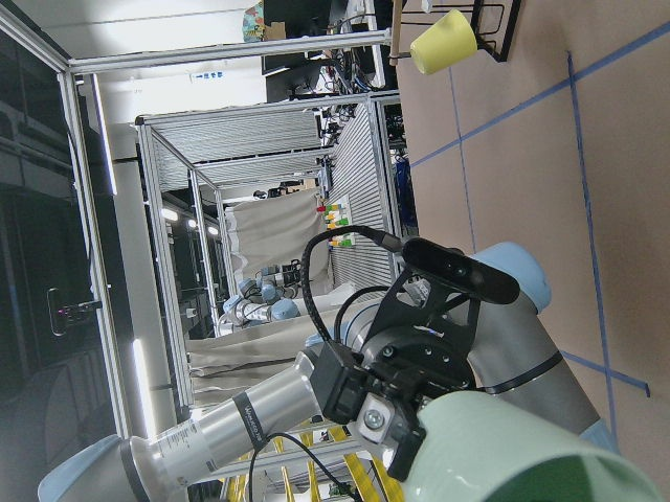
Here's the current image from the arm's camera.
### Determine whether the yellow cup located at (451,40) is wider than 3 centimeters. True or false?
True.

